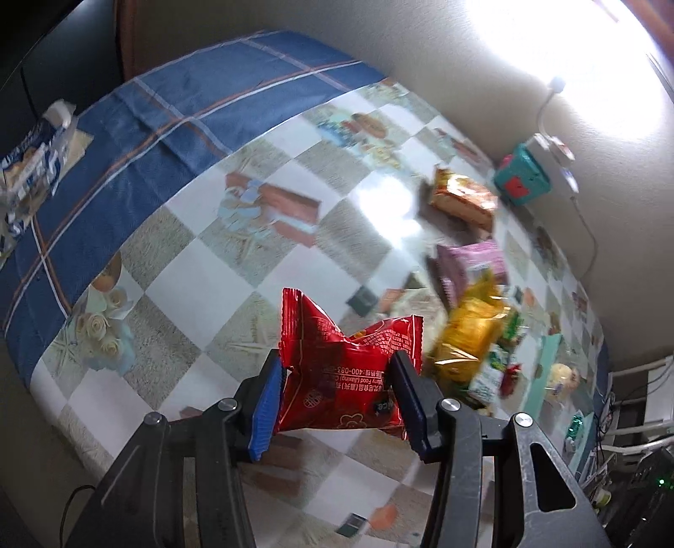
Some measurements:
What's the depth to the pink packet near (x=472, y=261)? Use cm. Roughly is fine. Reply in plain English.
Close to 23 centimetres.
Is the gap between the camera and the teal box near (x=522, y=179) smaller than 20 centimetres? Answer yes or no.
No.
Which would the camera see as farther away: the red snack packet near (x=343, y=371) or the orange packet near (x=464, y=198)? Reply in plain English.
The orange packet.
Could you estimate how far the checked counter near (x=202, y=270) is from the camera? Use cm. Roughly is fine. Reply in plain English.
Looks like 18 centimetres.
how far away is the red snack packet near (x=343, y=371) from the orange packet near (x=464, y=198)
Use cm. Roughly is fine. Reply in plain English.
Best guess: 24 centimetres.
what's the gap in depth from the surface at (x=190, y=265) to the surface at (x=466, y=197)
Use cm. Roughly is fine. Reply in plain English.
By about 7 centimetres.
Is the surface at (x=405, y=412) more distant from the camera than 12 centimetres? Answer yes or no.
No.
